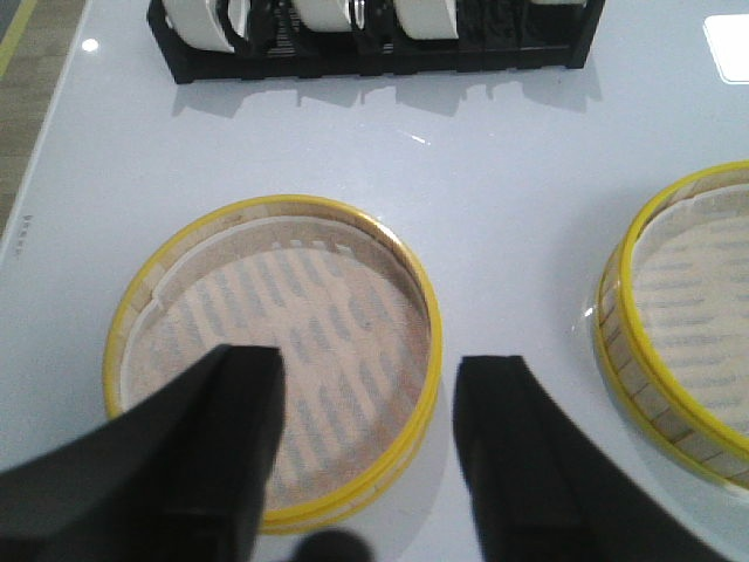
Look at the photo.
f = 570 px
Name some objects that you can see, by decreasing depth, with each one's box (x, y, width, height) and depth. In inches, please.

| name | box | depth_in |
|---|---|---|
| black rack | [147, 0, 458, 83] | 21.7 |
| round yellow-rimmed sieve | [104, 196, 337, 337] | 16.6 |
| round yellow-rimmed sieve | [595, 160, 154, 328] | 15.3 |

